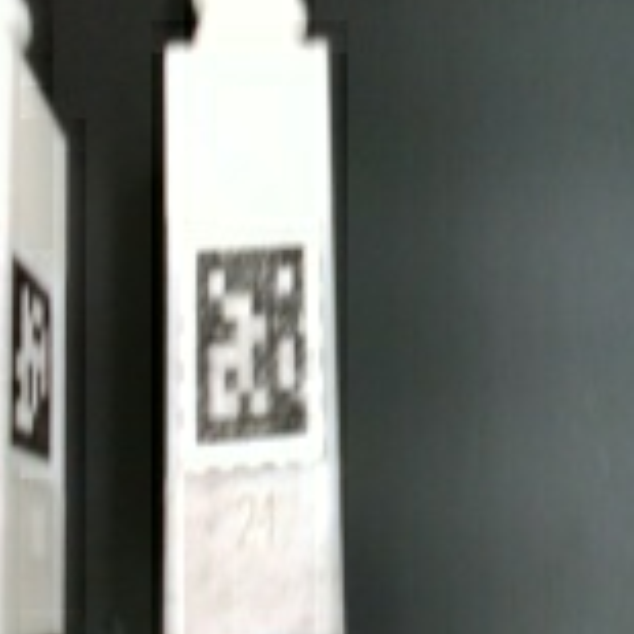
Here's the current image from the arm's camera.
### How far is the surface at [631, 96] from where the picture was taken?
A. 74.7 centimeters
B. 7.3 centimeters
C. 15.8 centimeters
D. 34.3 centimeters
C

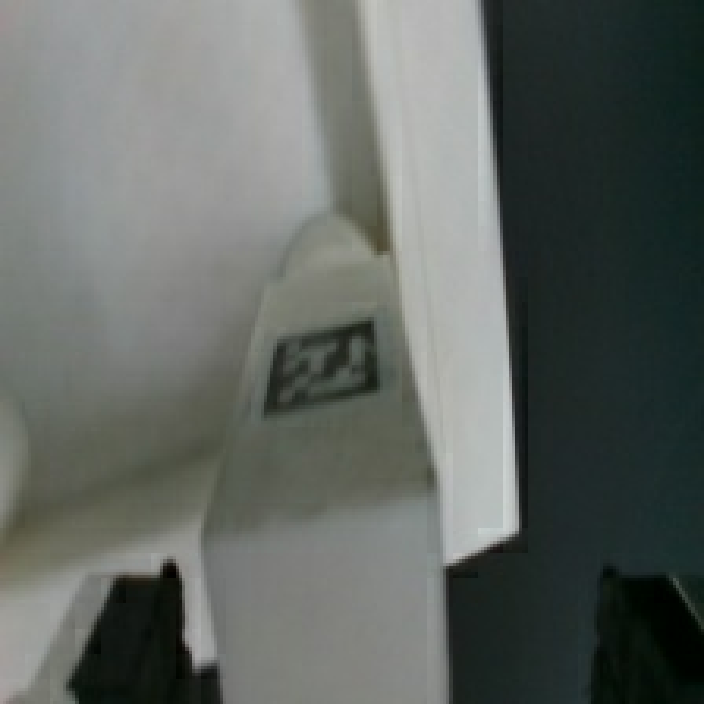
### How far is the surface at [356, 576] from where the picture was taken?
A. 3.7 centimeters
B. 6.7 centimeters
B

